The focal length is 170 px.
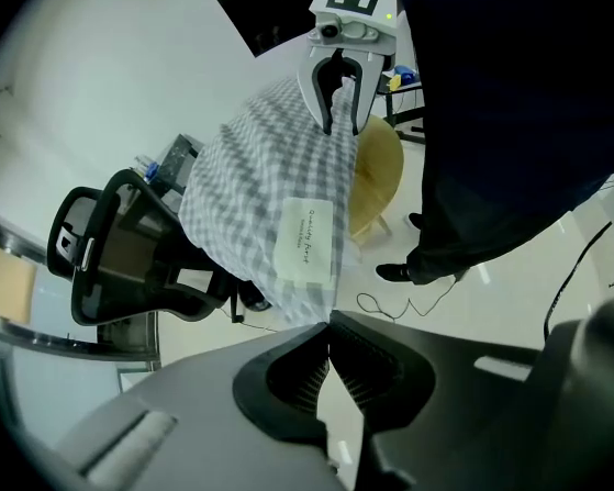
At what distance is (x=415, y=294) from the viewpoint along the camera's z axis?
815mm

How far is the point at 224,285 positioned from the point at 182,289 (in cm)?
21.9

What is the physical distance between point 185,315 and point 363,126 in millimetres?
974

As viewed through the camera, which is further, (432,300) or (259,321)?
(259,321)

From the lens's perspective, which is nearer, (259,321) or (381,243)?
(381,243)

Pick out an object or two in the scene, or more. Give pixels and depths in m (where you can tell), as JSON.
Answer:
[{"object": "pale sewn label", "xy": [308, 241]}, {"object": "tan pillow", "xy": [375, 171], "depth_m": 0.363}]

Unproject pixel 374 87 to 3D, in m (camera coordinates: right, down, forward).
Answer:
(0.069, -0.175, 0.128)

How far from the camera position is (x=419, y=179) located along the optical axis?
0.989 metres

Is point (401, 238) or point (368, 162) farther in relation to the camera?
point (401, 238)

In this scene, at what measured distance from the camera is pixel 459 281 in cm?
73.3

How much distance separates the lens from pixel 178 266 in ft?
1.930

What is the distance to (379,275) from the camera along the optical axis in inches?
35.47

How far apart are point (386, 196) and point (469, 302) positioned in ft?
3.088

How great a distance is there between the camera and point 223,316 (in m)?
1.280

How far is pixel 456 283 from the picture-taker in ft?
2.421

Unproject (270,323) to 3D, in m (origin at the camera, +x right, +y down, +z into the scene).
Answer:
(-0.260, 0.548, 1.119)

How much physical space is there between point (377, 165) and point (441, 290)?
2.830ft

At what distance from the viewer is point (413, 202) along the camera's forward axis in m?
0.969
